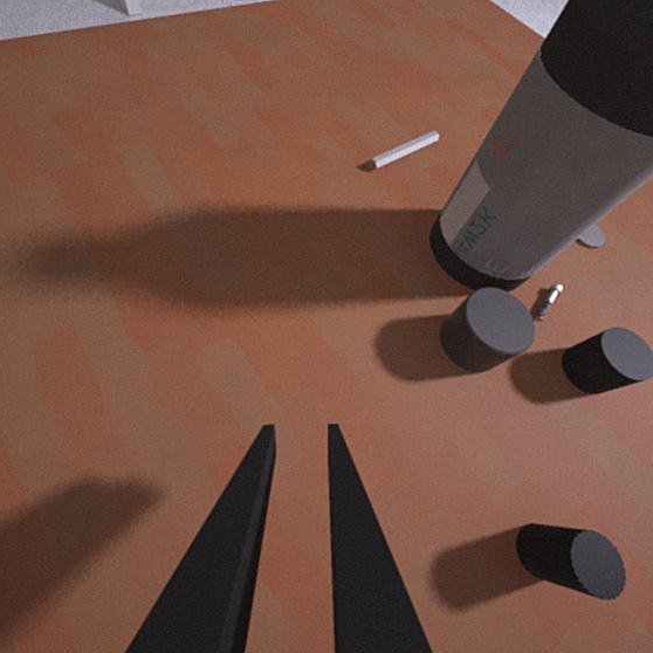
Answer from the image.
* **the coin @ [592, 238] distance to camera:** 22.4 centimetres
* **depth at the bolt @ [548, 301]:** 19.2 centimetres
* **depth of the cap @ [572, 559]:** 11.3 centimetres
